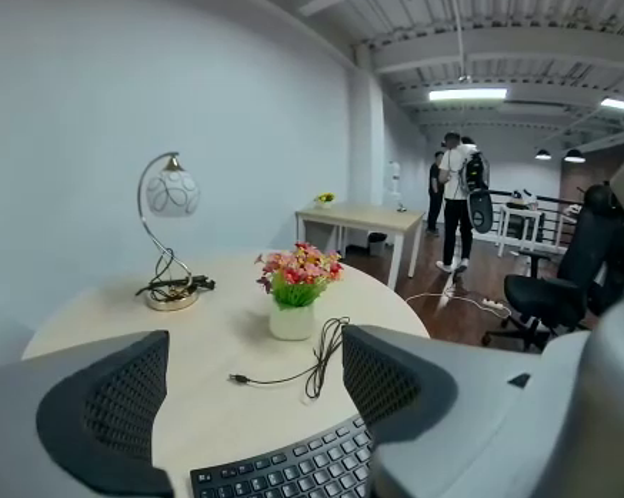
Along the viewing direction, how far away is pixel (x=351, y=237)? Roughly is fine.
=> about 332 cm
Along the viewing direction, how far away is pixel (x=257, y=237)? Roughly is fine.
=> about 173 cm
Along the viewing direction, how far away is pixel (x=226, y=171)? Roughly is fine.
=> about 131 cm
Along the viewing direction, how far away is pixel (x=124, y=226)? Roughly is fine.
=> about 85 cm
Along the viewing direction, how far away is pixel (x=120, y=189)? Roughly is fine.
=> about 78 cm
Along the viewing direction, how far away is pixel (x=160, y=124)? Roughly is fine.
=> about 86 cm
